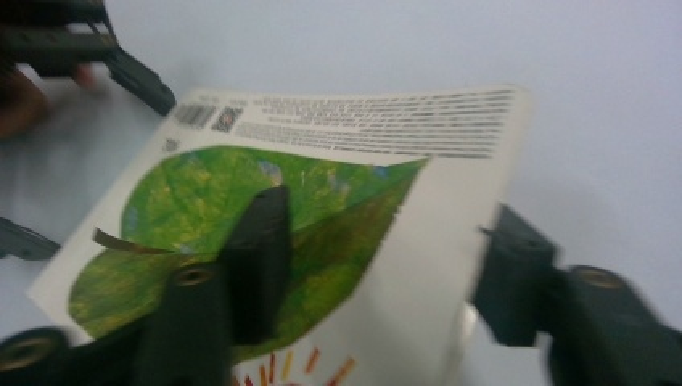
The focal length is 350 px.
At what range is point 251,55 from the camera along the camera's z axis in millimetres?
226

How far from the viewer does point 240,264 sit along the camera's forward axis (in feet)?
0.230

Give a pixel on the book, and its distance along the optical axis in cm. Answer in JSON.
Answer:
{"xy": [322, 200], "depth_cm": 11.9}

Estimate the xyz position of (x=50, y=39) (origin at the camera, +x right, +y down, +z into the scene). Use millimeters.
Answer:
(-144, -76, 173)

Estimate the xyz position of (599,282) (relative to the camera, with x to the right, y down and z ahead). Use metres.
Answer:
(0.048, 0.017, 0.065)

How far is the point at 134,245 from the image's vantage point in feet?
0.519

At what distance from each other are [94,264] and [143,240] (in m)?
0.025

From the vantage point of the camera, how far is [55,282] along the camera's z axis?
6.26 inches

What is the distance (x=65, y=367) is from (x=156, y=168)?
140 mm

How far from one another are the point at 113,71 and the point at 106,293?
4.78 inches

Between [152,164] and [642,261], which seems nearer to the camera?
[642,261]

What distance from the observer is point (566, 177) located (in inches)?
6.07

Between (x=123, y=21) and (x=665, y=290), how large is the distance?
0.364 m

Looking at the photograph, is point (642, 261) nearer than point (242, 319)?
No

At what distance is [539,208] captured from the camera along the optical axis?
0.492 ft

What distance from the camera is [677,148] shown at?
0.152 m

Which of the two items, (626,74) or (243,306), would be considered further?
(626,74)

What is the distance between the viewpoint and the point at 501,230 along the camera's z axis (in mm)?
78
